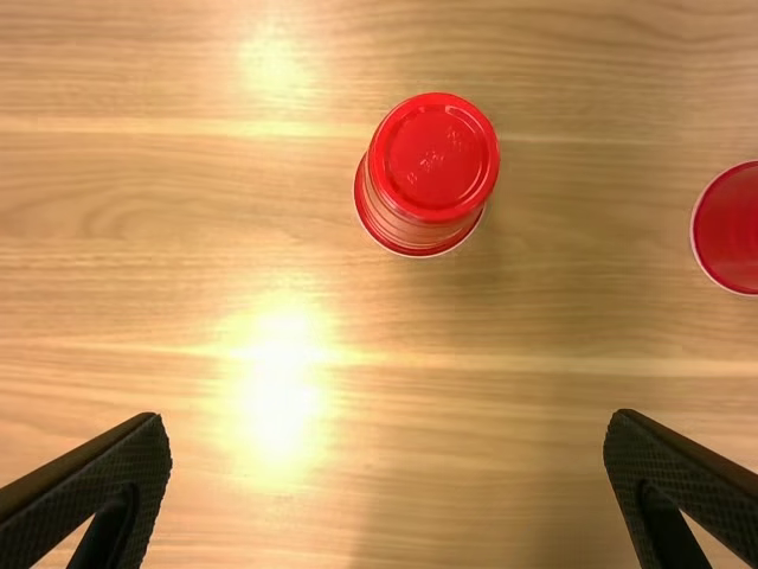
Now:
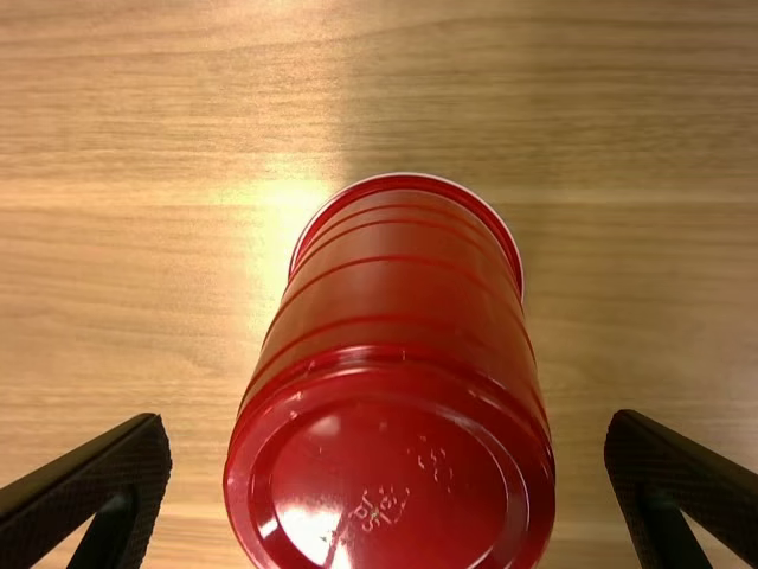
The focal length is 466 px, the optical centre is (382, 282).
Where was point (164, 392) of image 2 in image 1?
[263, 252]
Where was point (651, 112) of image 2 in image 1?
[548, 95]
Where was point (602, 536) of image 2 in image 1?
[545, 368]
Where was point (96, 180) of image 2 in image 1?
[253, 114]
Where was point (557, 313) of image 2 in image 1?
[507, 202]
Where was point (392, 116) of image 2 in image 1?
[420, 89]
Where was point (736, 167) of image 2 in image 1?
[591, 124]
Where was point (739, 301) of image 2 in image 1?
[605, 199]
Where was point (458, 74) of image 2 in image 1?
[453, 71]
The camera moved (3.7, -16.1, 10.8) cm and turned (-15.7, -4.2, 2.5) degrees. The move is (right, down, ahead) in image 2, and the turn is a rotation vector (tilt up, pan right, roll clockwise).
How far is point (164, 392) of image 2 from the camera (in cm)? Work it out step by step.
Match in image 1: (263, 252)
Lens distortion: small
Corrected for the turn = (263, 252) rotated by (15.7, 4.2, -2.5) degrees = (289, 125)
Shift in y = 125 − 392 = -267 px
Pixels from centre = 125 − 282 = -157 px
Depth = (focal length × move down − pixels from centre × move ahead) ÷ shift = (466 × (-16.1) − (-157) × 10.8) ÷ (-267) = (-7502.6 − (-1695.6)) ÷ (-267) = -5807 ÷ (-267) = 21.7 cm
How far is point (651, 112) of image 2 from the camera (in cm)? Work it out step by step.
Match in image 1: (548, 95)
Lens distortion: small
Corrected for the turn = (548, 95) rotated by (15.7, 4.2, -2.5) degrees = (608, -97)
Shift in y = -97 − 112 = -209 px
Pixels from centre = -97 − 282 = -379 px
Depth = (focal length × move down − pixels from centre × move ahead) ÷ shift = (466 × (-16.1) − (-379) × 10.8) ÷ (-209) = (-7502.6 − (-4093.2)) ÷ (-209) = -3409.4 ÷ (-209) = 16.3 cm
